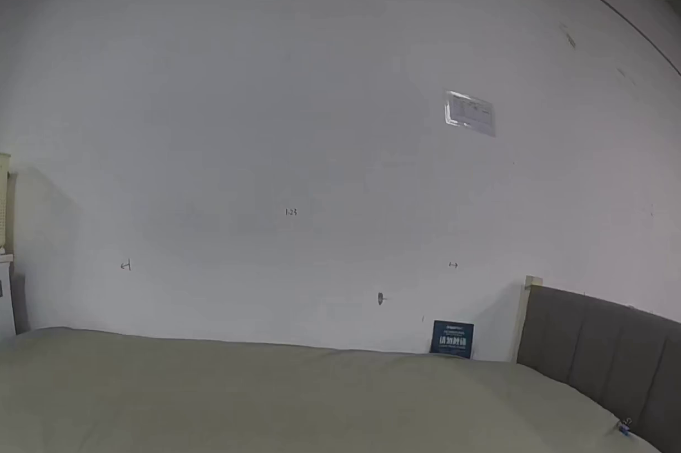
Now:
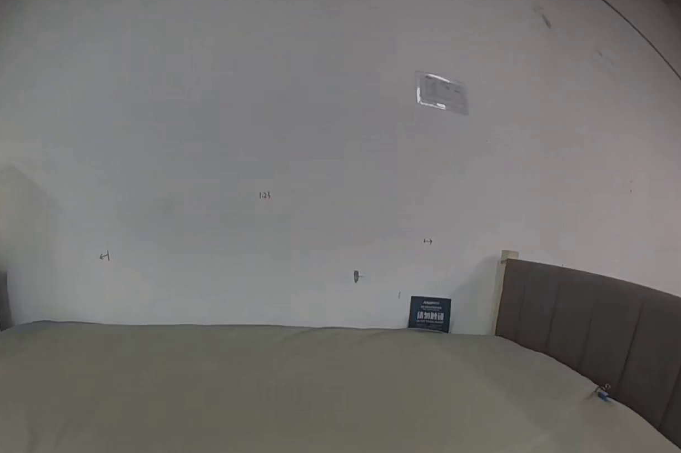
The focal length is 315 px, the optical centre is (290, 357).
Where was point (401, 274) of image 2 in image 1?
[423, 297]
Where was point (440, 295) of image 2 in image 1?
[463, 320]
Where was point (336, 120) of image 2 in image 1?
[365, 138]
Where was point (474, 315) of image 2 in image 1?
[497, 342]
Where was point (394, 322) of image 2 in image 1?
[416, 346]
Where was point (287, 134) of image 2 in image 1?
[315, 151]
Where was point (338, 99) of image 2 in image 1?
[367, 117]
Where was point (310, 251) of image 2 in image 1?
[335, 271]
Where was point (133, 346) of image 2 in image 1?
[152, 360]
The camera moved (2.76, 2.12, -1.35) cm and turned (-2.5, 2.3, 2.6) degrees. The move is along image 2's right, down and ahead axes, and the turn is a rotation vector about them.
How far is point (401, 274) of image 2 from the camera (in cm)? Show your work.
In image 1: (423, 297)
Lens distortion: too large to triangulate
Estimated depth ~ 109.4 cm
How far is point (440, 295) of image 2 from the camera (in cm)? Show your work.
In image 1: (463, 320)
Lens distortion: too large to triangulate
Estimated depth ~ 111.8 cm
